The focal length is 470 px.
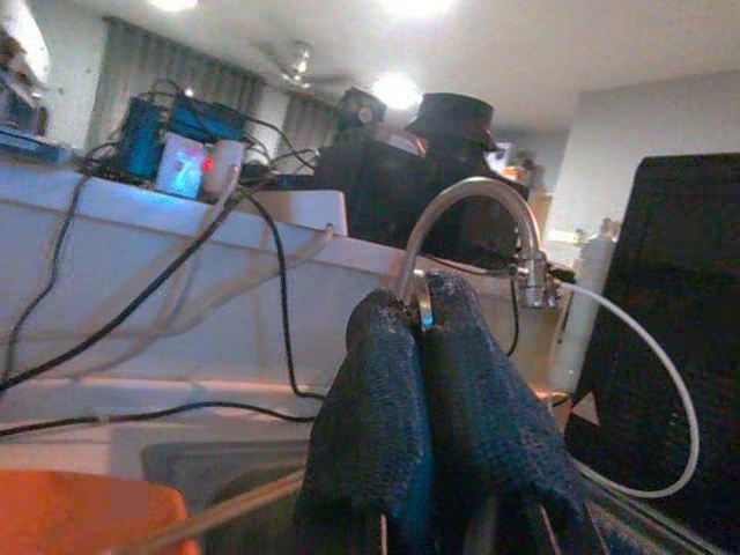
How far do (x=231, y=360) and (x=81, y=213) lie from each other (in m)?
0.217

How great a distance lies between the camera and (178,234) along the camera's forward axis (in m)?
0.454

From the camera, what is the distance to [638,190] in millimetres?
627

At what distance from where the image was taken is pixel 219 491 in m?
0.413

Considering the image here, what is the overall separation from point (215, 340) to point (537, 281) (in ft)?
1.121

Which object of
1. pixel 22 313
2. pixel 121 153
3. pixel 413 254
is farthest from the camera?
pixel 413 254

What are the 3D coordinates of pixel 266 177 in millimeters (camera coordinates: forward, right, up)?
(524, -121, 116)

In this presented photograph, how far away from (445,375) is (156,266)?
454mm

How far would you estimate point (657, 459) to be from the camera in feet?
1.894

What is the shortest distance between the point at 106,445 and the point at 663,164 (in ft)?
2.340

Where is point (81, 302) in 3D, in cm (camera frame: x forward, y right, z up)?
(42.9, -27.0, -1.9)

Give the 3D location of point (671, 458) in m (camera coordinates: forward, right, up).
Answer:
(0.566, 0.360, -0.214)

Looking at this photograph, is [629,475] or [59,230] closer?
[59,230]

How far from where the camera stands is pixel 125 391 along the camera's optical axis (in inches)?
18.70

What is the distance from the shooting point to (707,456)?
1.768 feet

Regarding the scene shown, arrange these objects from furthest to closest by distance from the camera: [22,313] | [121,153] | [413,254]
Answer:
[413,254] → [121,153] → [22,313]

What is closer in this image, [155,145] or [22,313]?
[22,313]

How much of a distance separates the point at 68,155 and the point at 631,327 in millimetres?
651

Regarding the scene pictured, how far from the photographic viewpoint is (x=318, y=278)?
55.9 centimetres

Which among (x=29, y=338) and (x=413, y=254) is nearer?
(x=29, y=338)

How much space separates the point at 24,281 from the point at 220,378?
21.4cm

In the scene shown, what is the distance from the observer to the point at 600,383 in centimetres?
64.1

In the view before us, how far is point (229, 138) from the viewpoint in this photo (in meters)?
0.508
